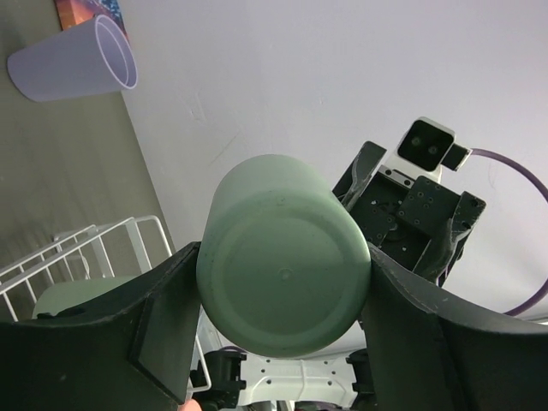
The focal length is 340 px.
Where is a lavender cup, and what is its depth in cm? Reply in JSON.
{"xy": [73, 60], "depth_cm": 38.7}
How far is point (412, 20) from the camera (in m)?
0.666
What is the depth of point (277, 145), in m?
0.735
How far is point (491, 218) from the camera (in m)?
0.770
